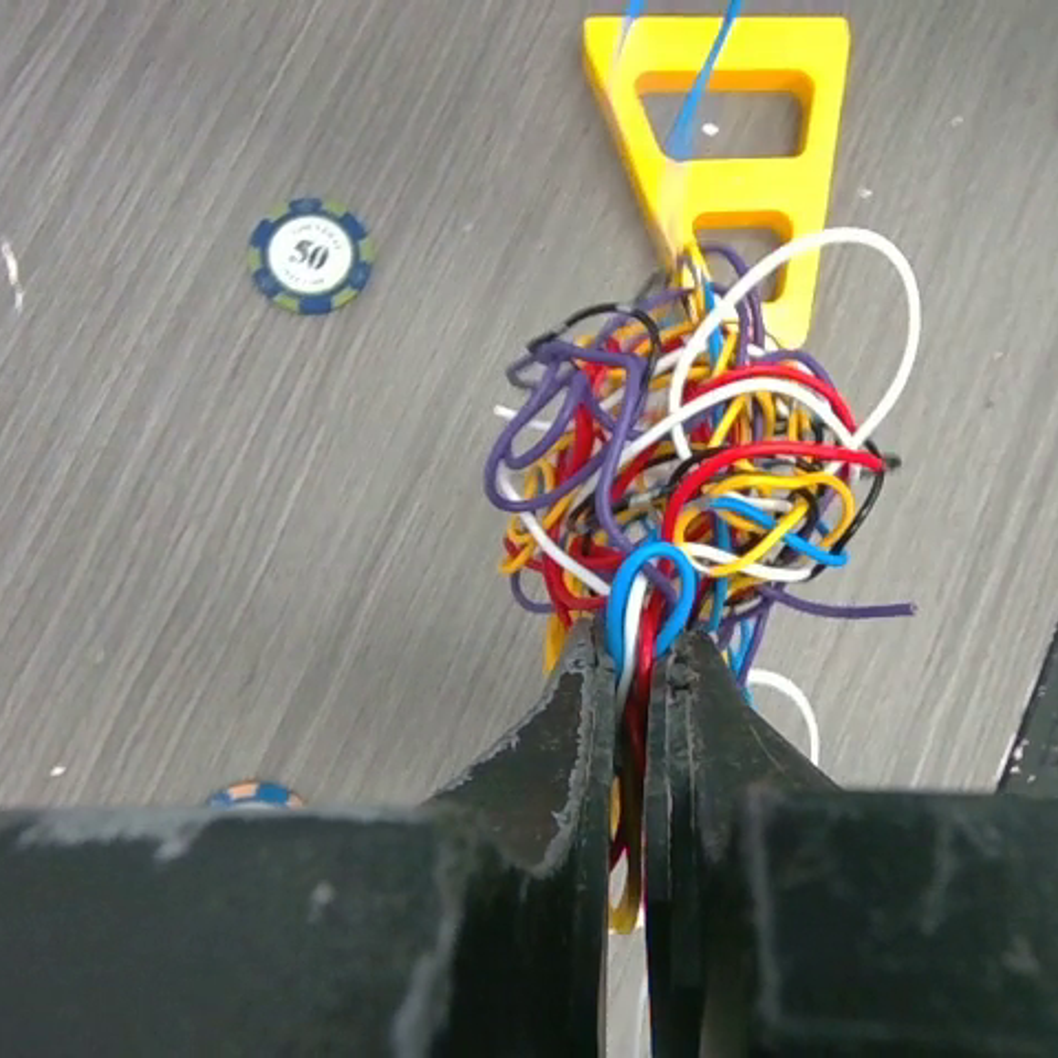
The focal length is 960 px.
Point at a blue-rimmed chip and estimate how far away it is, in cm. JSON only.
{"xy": [311, 243], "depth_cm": 32.0}
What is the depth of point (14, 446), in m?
0.30
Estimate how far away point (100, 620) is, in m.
0.30
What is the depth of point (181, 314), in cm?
31.3
